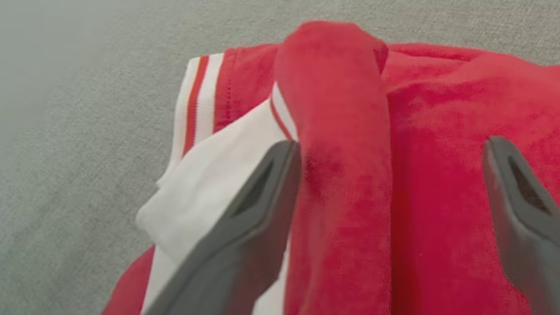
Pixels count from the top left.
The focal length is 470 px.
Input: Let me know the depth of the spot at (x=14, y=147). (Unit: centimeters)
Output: Roughly 36.0 centimeters.
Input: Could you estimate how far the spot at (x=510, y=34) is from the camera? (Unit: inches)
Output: Somewhere near 7.3 inches.
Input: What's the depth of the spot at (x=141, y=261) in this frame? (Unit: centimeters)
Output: Depth: 20.6 centimeters.
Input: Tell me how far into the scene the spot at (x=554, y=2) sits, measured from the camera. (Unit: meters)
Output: Maybe 0.187 meters.
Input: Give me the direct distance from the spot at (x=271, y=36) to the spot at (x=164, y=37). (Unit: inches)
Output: Close to 4.6 inches.
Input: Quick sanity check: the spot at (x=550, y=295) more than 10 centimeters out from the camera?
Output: No.
